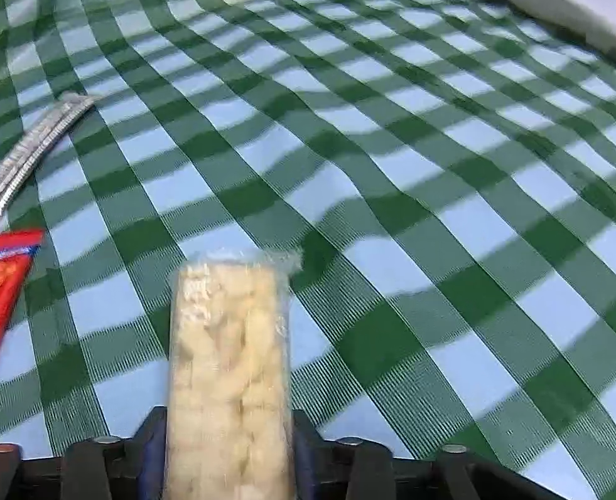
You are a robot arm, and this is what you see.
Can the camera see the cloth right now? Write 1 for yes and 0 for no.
1

